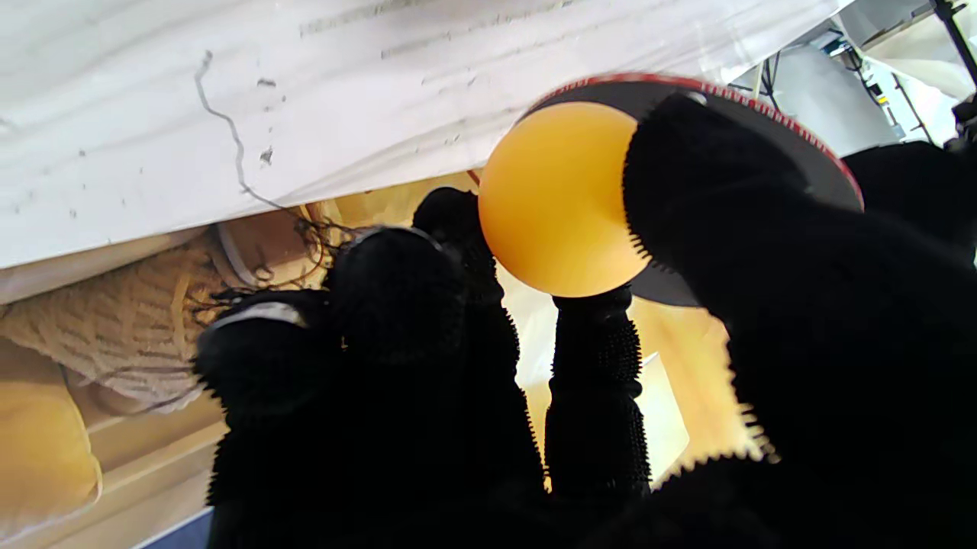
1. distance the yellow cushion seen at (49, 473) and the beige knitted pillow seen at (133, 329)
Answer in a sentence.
The actual distance between the yellow cushion seen at (49, 473) and the beige knitted pillow seen at (133, 329) is close to 0.141 meters.
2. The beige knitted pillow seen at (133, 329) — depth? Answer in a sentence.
The beige knitted pillow seen at (133, 329) has a depth from the camera of 0.433 meters.
